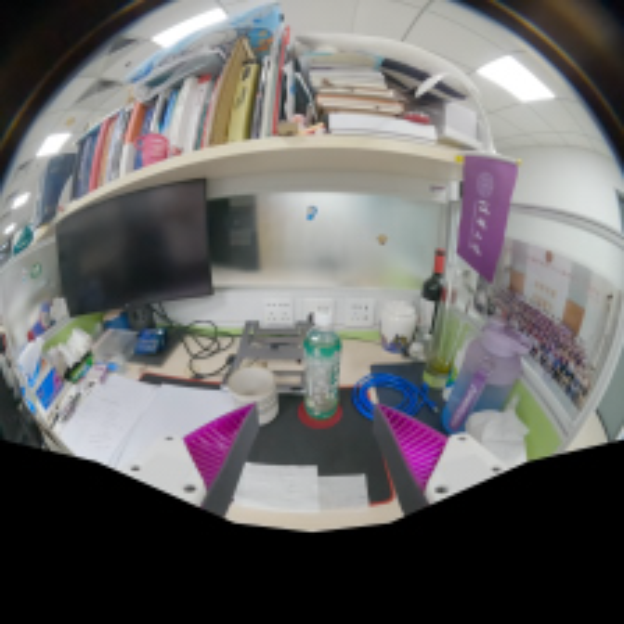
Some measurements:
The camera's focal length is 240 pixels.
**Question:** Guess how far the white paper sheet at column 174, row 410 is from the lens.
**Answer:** Depth: 16.5 in.

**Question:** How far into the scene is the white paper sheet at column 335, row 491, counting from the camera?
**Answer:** Roughly 11.3 in from the viewpoint.

